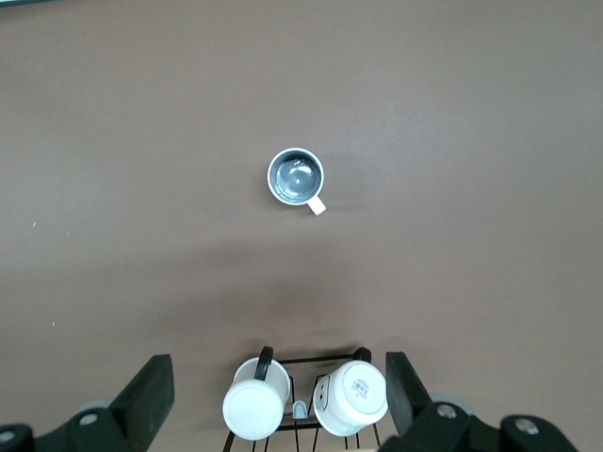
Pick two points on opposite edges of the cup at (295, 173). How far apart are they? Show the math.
Real size ~ 9.0 cm
Edges: (294, 148), (297, 204)
Size in the image = sqrt((297 - 294)**2 + (204 - 148)**2) = 56 px
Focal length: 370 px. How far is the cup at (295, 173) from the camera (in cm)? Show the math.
Depth = focal length * real size / size in the image = 370 * 9.0 / 56 = 59.5 cm
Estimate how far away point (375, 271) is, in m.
0.637
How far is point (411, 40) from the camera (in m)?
0.597
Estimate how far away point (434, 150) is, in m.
0.613
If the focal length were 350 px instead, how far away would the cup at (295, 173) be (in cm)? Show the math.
Depth = focal length * real size / size in the image = 350 * 9.0 / 56 = 56.2 cm
